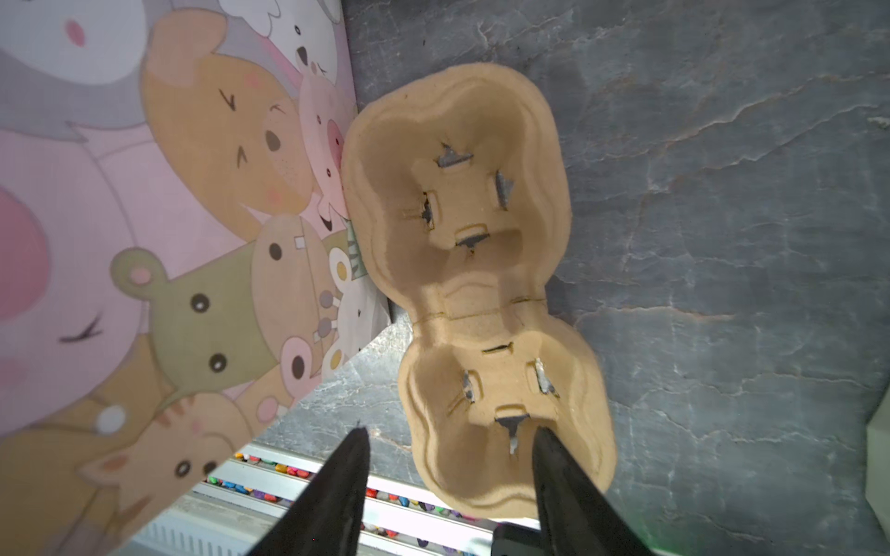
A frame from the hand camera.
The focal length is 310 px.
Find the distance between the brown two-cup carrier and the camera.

15 centimeters

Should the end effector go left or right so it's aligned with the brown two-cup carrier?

right

